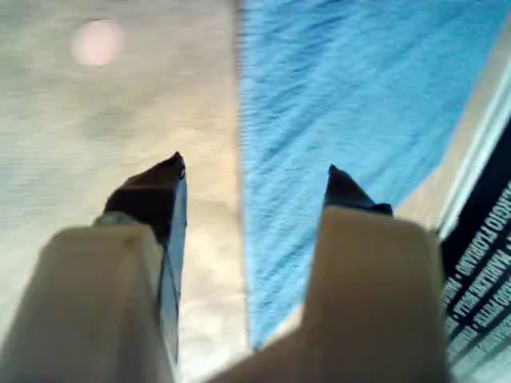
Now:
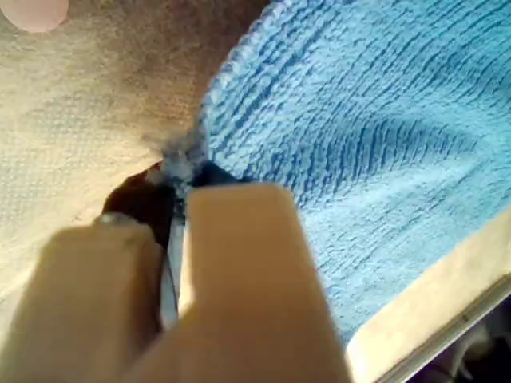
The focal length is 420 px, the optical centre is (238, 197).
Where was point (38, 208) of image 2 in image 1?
[67, 205]
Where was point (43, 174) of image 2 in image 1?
[76, 175]
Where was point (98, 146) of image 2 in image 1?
[117, 152]
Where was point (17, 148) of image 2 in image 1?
[61, 153]
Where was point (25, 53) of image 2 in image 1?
[81, 78]
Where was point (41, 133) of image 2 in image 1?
[81, 141]
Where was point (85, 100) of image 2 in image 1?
[114, 114]
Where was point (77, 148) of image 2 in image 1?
[102, 154]
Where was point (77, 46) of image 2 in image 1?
[115, 74]
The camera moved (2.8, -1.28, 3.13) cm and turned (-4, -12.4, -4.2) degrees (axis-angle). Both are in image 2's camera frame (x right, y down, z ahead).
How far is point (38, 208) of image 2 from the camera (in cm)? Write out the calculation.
Match in image 1: (67, 205)
Lens distortion: small
Corrected for the turn = (67, 205) rotated by (4, 12.4, 4.2) degrees = (166, 167)
Shift in x = 166 − 38 = 128 px
Pixels from centre = 166 − 238 = -72 px
Depth = (focal length × move right − pixels from centre × move ahead) / shift = (420 × 2.8 − (-72) × 3.13) / 128 = (1176 − (-225.36)) / 128 = 1401.36 / 128 = 10.9 cm
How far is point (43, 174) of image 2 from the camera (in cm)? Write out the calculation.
Match in image 1: (76, 175)
Lens distortion: small
Corrected for the turn = (76, 175) rotated by (4, 12.4, 4.2) degrees = (176, 139)
Shift in x = 176 − 43 = 133 px
Pixels from centre = 176 − 238 = -62 px
Depth = (focal length × move right − pixels from centre × move ahead) / shift = (420 × 2.8 − (-62) × 3.13) / 133 = (1176 − (-194.06)) / 133 = 1370.06 / 133 = 10.3 cm
